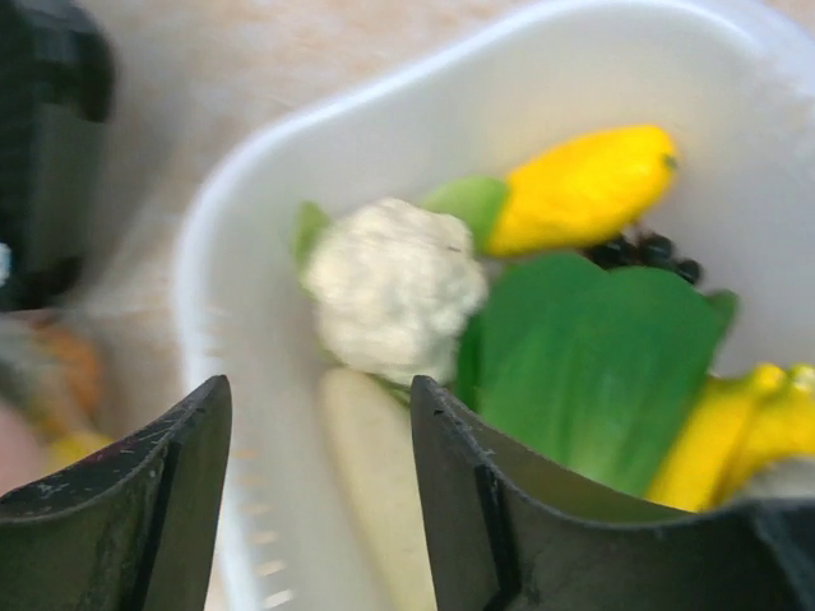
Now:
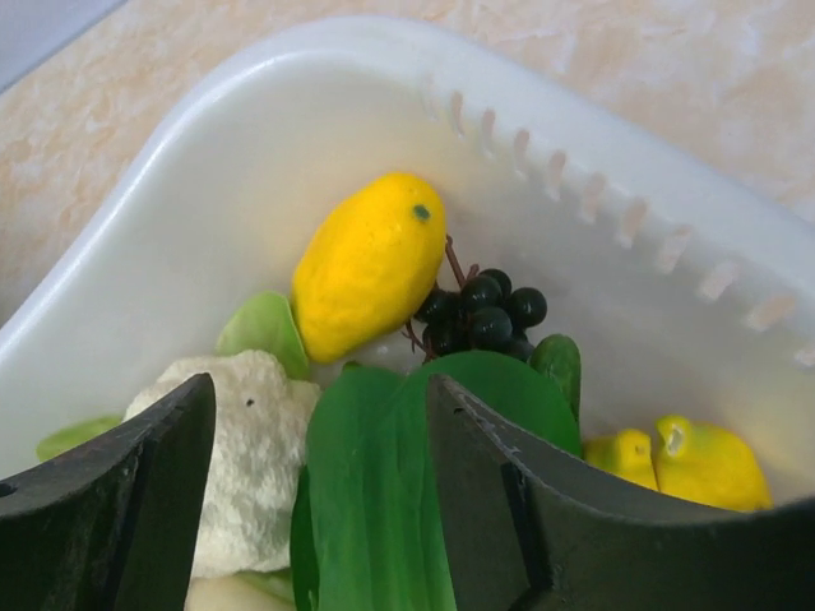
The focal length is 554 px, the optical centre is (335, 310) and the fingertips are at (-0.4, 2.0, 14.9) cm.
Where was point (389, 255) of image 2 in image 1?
[629, 183]
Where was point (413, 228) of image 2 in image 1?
[660, 172]
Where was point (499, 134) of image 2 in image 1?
[810, 116]
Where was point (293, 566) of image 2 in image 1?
[460, 371]
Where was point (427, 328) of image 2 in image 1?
[600, 259]
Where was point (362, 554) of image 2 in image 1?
[541, 368]
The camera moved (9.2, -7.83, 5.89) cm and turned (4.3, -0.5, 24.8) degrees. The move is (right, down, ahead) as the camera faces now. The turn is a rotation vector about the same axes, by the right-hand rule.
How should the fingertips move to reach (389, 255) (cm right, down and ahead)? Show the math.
In image 1: (629, 183)
Lens distortion: small
Without the rotation = (629, 183) rotated by (-4.3, 0.5, -24.8) degrees = (558, 115)
Parallax in x = 558 - 389 = 169 px
Pixels from centre = 558 - 335 = 223 px
Depth = (focal length * move right - pixels from centre * move ahead) / parallax = (554 * 9.2 - 223 * 5.89) / 169 = (5096.8 - 1313.47) / 169 = 3783.33 / 169 = 22.4 cm
Right of the camera = (x - centre x) * depth / focal length = (389 - 335) * 22.4 / 554 = 2.2 cm
Down from the camera = (y - centre y) * depth / focal length = (255 - 310) * 22.4 / 554 = -2.2 cm
Offset = (right, down, depth) - fingertips = (2.2, -2.2, 22.4) - (-0.4, 2.0, 14.9) = (2.6, -4.2, 7.5) cm
If I closed now, would that point be between the fingertips? no
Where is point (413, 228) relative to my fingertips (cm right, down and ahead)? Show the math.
In image 1: (660, 172)
Lens distortion: small
Without the rotation = (660, 172) rotated by (-4.3, 0.5, -24.8) degrees = (581, 92)
Parallax in x = 581 - 413 = 168 px
Pixels from centre = 581 - 335 = 246 px
Depth = (focal length * move right - pixels from centre * move ahead) / parallax = (554 * 9.2 - 246 * 5.89) / 168 = (5096.8 - 1448.94) / 168 = 3647.86 / 168 = 21.7 cm
Right of the camera = (x - centre x) * depth / focal length = (413 - 335) * 21.7 / 554 = 3.1 cm
Down from the camera = (y - centre y) * depth / focal length = (228 - 310) * 21.7 / 554 = -3.2 cm
Offset = (right, down, depth) - fingertips = (3.1, -3.2, 21.7) - (-0.4, 2.0, 14.9) = (3.5, -5.2, 6.8) cm
If I closed now, would that point be between the fingertips? no
